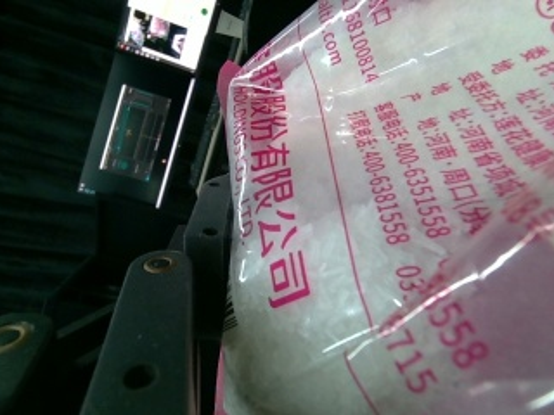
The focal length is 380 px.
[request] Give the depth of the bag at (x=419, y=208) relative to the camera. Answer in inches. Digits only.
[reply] 3.2
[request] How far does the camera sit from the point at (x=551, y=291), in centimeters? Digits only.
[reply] 6.3
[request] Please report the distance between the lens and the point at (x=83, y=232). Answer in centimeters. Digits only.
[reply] 172.4
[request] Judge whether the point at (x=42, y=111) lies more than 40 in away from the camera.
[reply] Yes.
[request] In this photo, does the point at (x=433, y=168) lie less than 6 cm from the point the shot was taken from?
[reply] No.
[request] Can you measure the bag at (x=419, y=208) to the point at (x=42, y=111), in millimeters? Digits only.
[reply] 1924
